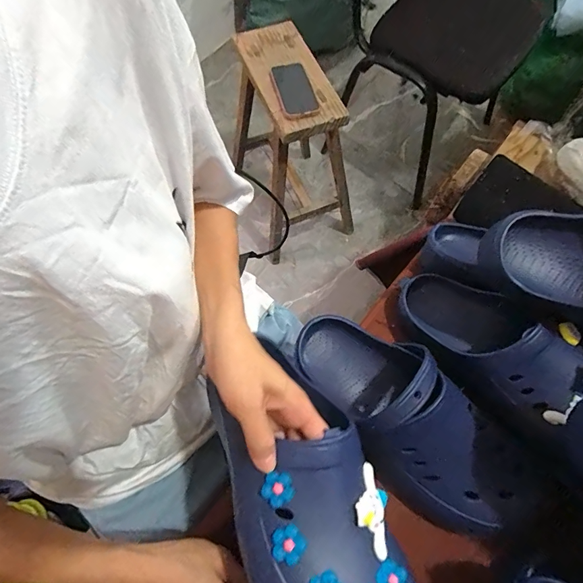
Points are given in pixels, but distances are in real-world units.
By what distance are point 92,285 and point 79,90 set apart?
10.1 cm

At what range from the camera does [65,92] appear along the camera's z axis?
0.187m

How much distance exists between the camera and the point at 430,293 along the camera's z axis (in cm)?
50.5

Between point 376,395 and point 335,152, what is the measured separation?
30.15 inches

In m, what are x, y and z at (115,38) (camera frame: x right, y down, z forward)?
(-0.095, -0.137, 0.208)

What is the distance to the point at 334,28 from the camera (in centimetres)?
162.8

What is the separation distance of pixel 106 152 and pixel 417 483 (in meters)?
0.406

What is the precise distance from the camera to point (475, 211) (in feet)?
1.825

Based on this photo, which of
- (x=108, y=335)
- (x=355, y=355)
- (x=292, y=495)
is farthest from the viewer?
(x=355, y=355)

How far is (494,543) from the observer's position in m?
0.369

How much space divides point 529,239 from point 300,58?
0.809 m

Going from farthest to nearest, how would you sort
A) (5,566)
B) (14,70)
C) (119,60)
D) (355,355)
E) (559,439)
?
(355,355)
(559,439)
(5,566)
(119,60)
(14,70)

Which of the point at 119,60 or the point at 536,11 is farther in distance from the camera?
the point at 536,11

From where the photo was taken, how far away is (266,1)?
1.620 meters

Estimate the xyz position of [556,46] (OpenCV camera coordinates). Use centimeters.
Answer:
(93.0, -85.9, 135.3)

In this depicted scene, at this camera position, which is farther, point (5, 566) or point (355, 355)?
point (355, 355)

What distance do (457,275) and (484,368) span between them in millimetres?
124

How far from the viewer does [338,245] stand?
1.343 m

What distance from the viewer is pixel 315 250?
1312 mm

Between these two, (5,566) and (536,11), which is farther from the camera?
(536,11)

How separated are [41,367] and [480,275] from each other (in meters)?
0.451

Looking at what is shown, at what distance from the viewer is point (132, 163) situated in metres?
0.234

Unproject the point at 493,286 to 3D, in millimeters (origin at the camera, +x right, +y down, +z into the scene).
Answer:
(239, -6, 456)
